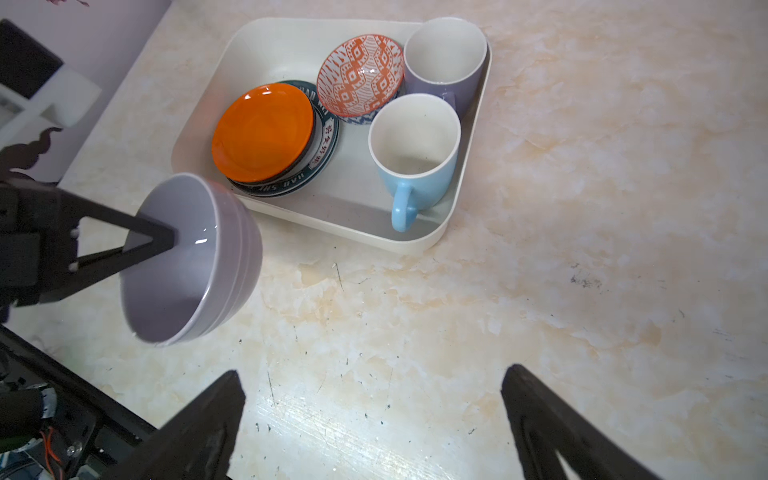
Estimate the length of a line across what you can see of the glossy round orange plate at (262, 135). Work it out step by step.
True span ≈ 14.9 cm
Edges: (221, 171), (305, 96)
Span in the image = √((305 − 221)² + (171 − 96)²) = 113 px
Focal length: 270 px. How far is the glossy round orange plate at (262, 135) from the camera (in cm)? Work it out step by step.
Depth = focal length × true span / span in the image = 270 × 14.9 / 113 = 35.6 cm
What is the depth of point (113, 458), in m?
0.320
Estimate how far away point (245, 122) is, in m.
0.397
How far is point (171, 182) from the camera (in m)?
0.207
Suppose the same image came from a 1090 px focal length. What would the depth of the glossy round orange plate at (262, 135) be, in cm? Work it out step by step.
Depth = focal length × true span / span in the image = 1090 × 14.9 / 113 = 143.7 cm
